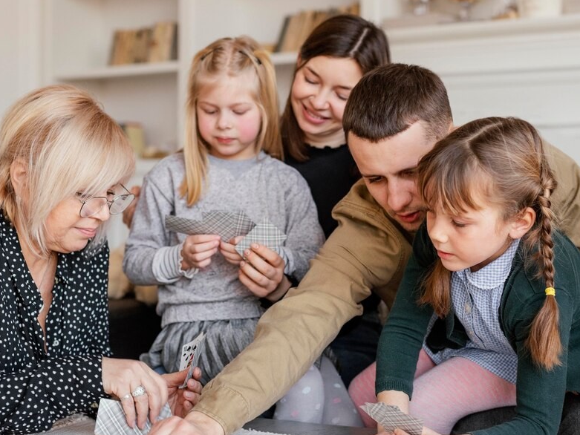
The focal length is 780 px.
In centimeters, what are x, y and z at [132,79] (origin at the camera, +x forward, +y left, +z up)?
(469, 95, 84)

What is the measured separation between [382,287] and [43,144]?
2.93 feet

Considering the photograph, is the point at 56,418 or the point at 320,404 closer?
the point at 56,418

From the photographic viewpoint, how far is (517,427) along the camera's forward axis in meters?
1.37

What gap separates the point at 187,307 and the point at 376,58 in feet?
2.98

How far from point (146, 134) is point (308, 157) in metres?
2.43

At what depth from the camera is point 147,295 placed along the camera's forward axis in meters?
2.49

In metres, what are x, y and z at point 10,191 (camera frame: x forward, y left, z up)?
(1.62, 0.58, 0.05)

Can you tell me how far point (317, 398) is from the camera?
1.89 metres

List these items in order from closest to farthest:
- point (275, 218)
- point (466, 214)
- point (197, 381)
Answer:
point (466, 214) < point (197, 381) < point (275, 218)

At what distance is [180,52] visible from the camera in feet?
13.3

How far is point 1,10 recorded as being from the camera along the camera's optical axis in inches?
172

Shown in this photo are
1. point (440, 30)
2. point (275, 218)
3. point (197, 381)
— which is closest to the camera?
point (197, 381)

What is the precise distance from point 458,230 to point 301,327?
0.42 meters

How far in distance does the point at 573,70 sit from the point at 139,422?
2258 millimetres

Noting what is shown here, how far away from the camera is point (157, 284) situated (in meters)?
2.11

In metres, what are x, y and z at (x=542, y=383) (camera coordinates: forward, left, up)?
(1.39, -0.44, -0.29)

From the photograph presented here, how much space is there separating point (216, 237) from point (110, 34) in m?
3.19

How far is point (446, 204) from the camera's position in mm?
1436

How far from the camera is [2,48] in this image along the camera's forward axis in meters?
4.38

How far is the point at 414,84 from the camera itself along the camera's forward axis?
5.62 ft

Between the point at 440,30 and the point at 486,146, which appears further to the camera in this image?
the point at 440,30

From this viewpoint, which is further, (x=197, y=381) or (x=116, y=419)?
(x=197, y=381)
